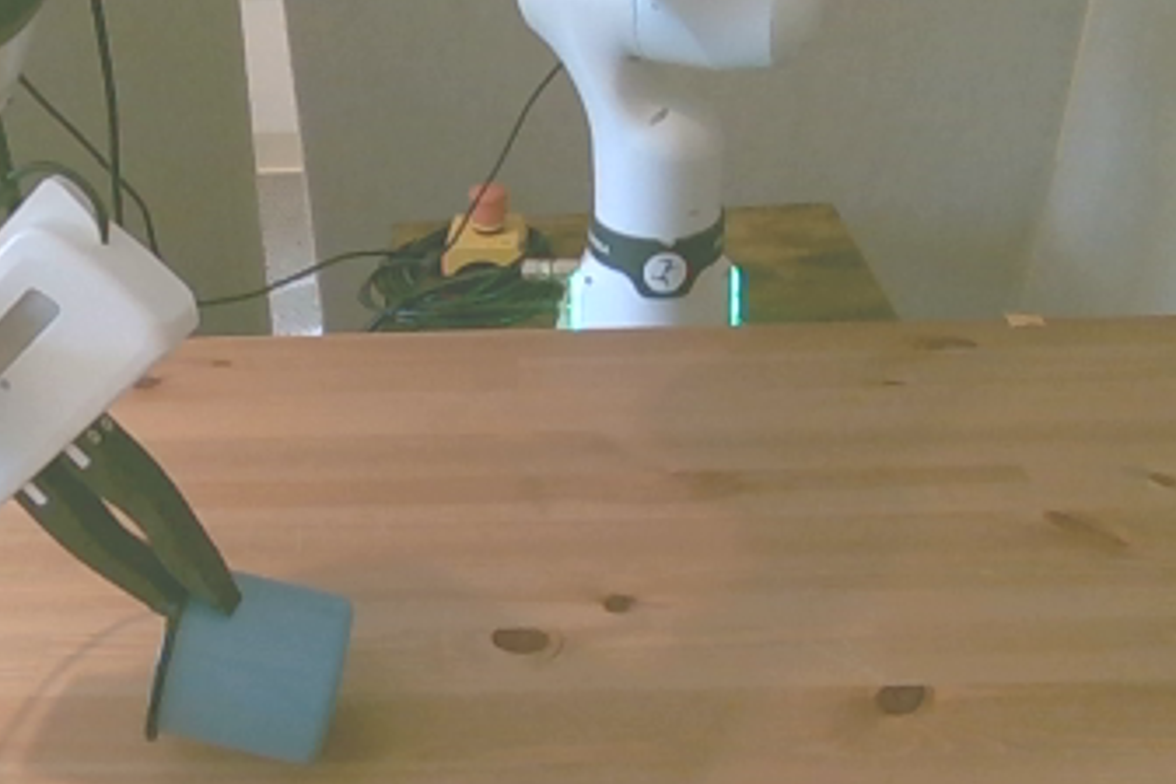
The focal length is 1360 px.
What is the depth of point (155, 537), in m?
0.58
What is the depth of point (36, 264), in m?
0.52
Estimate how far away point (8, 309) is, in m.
0.54
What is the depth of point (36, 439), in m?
0.56
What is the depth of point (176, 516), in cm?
59.0
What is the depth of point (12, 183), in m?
0.52
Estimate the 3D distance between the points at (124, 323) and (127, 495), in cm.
8.6
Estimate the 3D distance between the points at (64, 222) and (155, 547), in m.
0.14
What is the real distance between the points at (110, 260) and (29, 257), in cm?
3.0
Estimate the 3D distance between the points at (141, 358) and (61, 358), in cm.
3.5
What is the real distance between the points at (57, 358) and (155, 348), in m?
0.04
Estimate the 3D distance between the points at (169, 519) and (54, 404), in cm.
7.2
